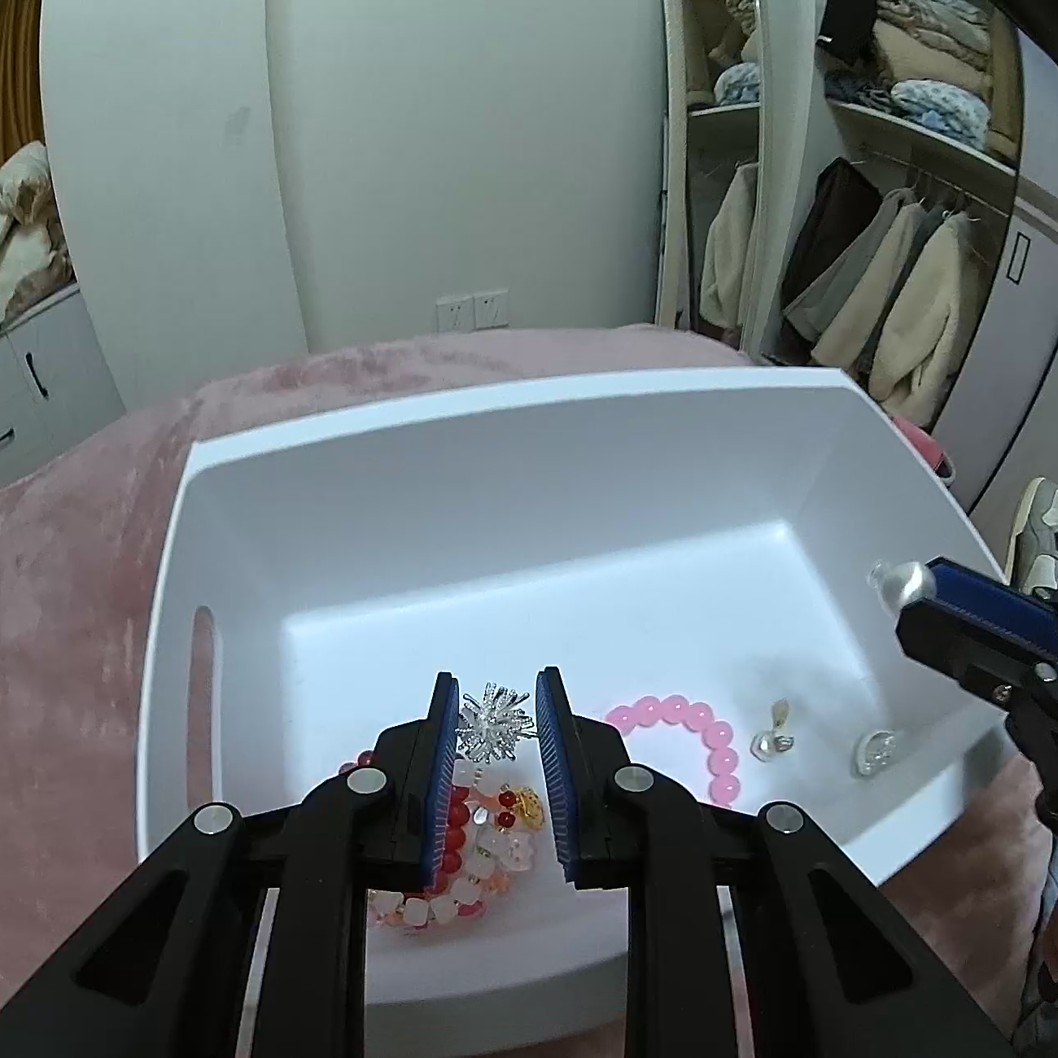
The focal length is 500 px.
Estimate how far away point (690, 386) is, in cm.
17.1
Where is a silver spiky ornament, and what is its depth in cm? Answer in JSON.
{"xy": [495, 723], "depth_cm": 12.2}
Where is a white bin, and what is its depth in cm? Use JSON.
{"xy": [518, 424], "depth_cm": 16.7}
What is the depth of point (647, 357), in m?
0.377
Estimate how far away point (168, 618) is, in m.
0.119
